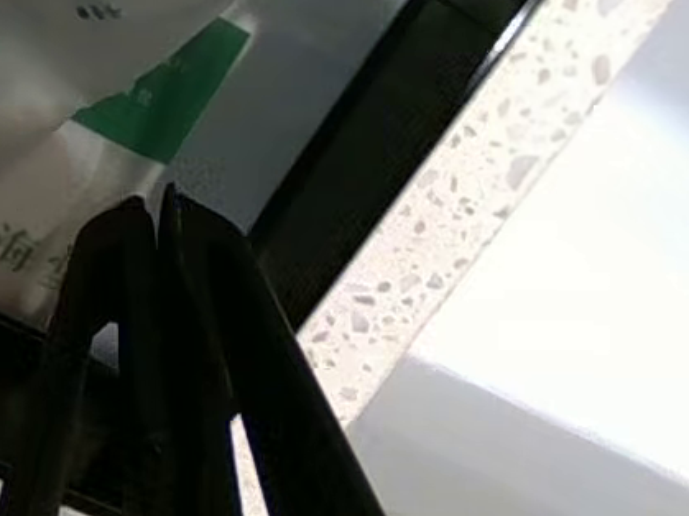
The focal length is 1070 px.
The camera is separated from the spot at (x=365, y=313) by 0.25 m.
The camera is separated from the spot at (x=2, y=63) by 0.17 m.
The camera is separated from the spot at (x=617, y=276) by 0.42 m.
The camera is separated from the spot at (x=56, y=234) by 0.19 m.
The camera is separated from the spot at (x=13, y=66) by 0.17 m.
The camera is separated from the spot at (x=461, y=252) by 0.25 m.
